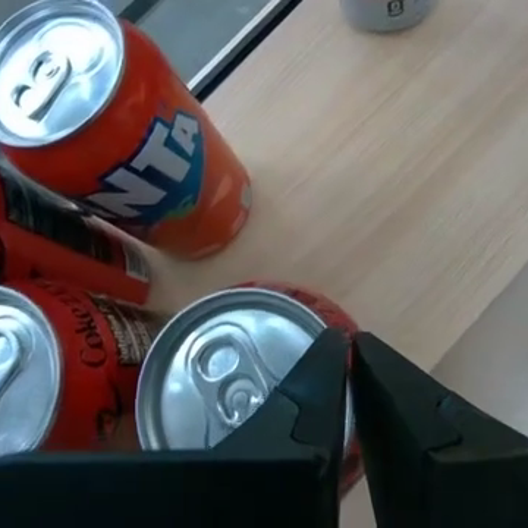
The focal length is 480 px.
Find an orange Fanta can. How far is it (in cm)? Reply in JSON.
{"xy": [110, 125], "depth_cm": 14.5}
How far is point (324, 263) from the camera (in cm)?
24.2
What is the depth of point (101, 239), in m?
0.213
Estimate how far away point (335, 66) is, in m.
0.267
